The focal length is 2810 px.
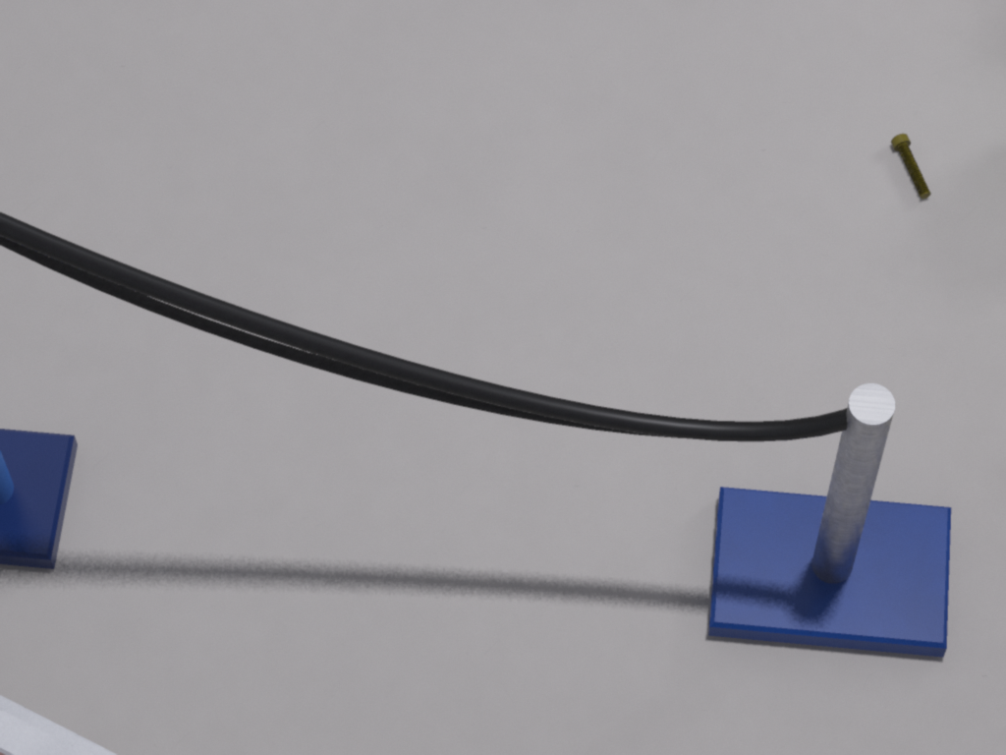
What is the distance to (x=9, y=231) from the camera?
43.63 inches

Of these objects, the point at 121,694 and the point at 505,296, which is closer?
the point at 121,694

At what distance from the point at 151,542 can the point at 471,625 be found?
6.27 inches

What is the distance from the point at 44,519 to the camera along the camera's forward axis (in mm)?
1338

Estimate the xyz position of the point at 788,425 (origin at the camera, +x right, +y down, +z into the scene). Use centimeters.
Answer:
(12.2, 2.0, 119.8)

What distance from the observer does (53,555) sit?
133.6 cm

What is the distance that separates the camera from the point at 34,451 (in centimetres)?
135.4

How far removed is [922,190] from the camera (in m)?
1.426

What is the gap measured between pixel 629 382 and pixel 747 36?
213 millimetres

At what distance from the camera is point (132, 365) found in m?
1.392

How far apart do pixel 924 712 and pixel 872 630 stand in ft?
0.146

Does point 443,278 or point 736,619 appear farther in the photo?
point 443,278

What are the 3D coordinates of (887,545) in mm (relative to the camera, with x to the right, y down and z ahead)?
(182, 79, 1329)

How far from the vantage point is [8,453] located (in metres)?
1.354

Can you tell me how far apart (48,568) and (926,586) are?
416 mm

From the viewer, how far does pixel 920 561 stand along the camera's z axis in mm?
1325

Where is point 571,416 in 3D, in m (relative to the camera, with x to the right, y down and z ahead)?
(0.029, 0.017, 1.203)

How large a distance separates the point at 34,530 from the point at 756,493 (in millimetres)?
344

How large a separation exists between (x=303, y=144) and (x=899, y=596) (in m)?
0.387

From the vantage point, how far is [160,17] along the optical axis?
58.46 inches
